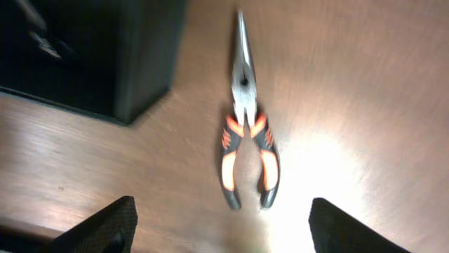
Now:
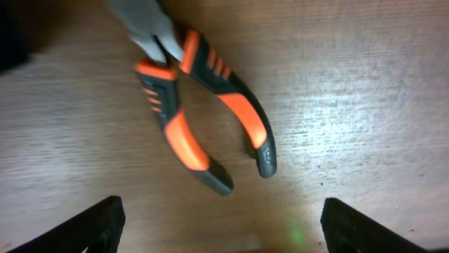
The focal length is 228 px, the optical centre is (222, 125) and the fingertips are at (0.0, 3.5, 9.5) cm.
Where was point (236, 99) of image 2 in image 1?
[269, 157]
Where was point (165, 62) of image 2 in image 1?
[243, 125]
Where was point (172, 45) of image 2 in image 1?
[251, 118]
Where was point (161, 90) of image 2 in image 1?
[232, 138]
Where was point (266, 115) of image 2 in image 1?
[280, 173]
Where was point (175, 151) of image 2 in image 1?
[222, 174]
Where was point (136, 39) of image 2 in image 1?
[235, 105]
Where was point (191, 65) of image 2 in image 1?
[255, 134]
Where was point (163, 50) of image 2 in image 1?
[245, 119]
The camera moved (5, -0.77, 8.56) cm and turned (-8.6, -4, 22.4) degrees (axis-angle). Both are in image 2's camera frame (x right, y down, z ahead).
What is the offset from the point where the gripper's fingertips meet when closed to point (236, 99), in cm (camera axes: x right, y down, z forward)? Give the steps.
In image 1: (269, 157)
Lens distortion: small
Corrected for the turn = (269, 157) rotated by (8.6, 4, -22.4) degrees = (287, 100)
Disparity in x = 287 - 236 = 51 px
Pixels from centre = 287 - 222 = 65 px
Depth = (focal length * move right - pixels from centre * move ahead) / disparity = (228 * 5 - 65 * 8.56) / 51 = (1140 - 556.4) / 51 = 583.6 / 51 = 11.4 cm
Right of the camera = (x - centre x) * depth / focal length = (236 - 222) * 11.4 / 228 = 0.7 cm
Down from the camera = (y - centre y) * depth / focal length = (99 - 125) * 11.4 / 228 = -1.3 cm
From the fingertips = (right, down, depth) - fingertips = (0.7, -1.3, 11.4) - (0.0, 3.5, 9.5) = (0.7, -4.8, 1.9) cm
Would closing now pinch that exact spot? no
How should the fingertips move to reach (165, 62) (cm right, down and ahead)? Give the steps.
In image 1: (243, 125)
Lens distortion: small
Corrected for the turn = (243, 125) rotated by (8.6, 4, -22.4) degrees = (251, 80)
Disparity in x = 251 - 165 = 86 px
Pixels from centre = 251 - 222 = 29 px
Depth = (focal length * move right - pixels from centre * move ahead) / disparity = (228 * 5 - 29 * 8.56) / 86 = (1140 - 248.24) / 86 = 891.76 / 86 = 10.4 cm
Right of the camera = (x - centre x) * depth / focal length = (165 - 222) * 10.4 / 228 = -2.6 cm
Down from the camera = (y - centre y) * depth / focal length = (62 - 125) * 10.4 / 228 = -2.9 cm
From the fingertips = (right, down, depth) - fingertips = (-2.6, -2.9, 10.4) - (0.0, 3.5, 9.5) = (-2.6, -6.4, 0.9) cm
Would closing now pinch that exact spot? no
